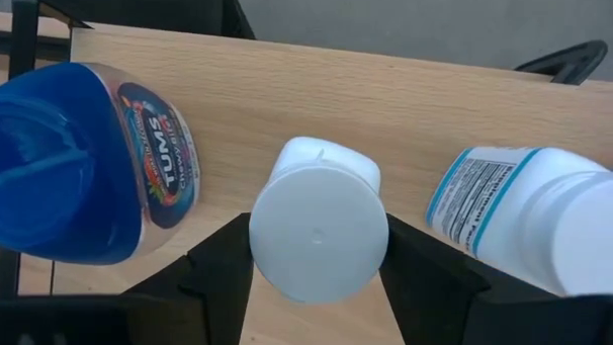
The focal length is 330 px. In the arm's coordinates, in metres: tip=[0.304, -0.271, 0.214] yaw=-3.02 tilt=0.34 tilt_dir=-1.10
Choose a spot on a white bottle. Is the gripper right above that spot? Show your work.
White bottle: pixel (318, 233)
Where the gripper would land: (318, 224)
Gap right in the image ≈ 0.000 m
Gap up in the image ≈ 0.001 m
Image right, in the arm's axes = (cos(yaw), sin(yaw)) = (cos(-3.02), sin(-3.02)) = (-0.993, -0.121)
Image up, in the arm's axes = (-sin(yaw), cos(yaw)) = (0.121, -0.993)
Move = gap right × image right + gap up × image up = 0.000 × (-0.993, -0.121) + 0.001 × (0.121, -0.993) = (0.000, -0.001) m
New position = tip + move = (0.304, -0.271) + (0.000, -0.001) = (0.304, -0.272) m
Length of the move = √(0.000² + (-0.001)²) = 0.001 m
Lined up (within 0.02 m)? 0.001 < 0.02, so yes
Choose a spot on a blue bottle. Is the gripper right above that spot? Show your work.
Blue bottle: pixel (57, 167)
Where the gripper would land: (318, 224)
Gap right in the image ≈ -0.072 m
Gap up in the image ≈ 0.019 m
Image right, in the arm's axes = (cos(yaw), sin(yaw)) = (cos(-3.02), sin(-3.02)) = (-0.993, -0.121)
Image up, in the arm's axes = (-sin(yaw), cos(yaw)) = (0.121, -0.993)
Move = gap right × image right + gap up × image up = -0.072 × (-0.993, -0.121) + 0.019 × (0.121, -0.993) = (0.074, -0.010) m
New position = tip + move = (0.304, -0.271) + (0.074, -0.010) = (0.378, -0.281) m
Length of the move = √(0.074² + (-0.010)²) = 0.075 m
Lined up (within 0.02 m)? 0.075 ≥ 0.02, so no
